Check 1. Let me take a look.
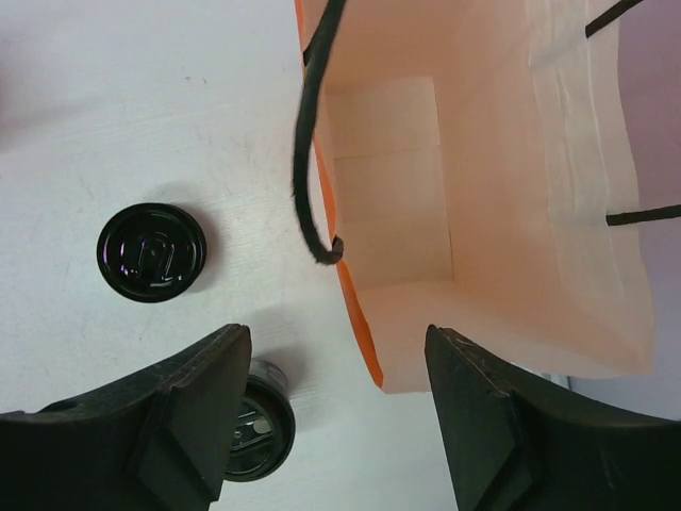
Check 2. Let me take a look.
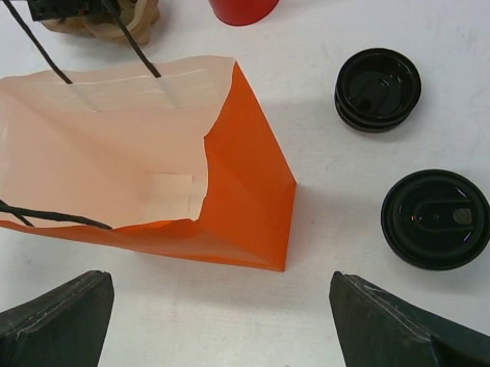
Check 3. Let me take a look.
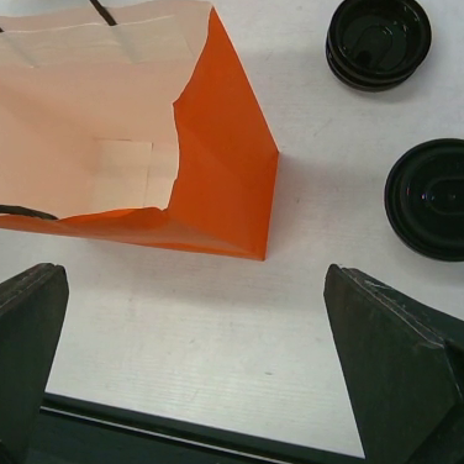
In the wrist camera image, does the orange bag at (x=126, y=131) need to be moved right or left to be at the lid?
Right
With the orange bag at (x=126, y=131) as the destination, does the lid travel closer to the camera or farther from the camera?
Farther
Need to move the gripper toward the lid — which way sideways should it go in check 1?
Left
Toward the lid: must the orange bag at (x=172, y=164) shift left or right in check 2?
Right
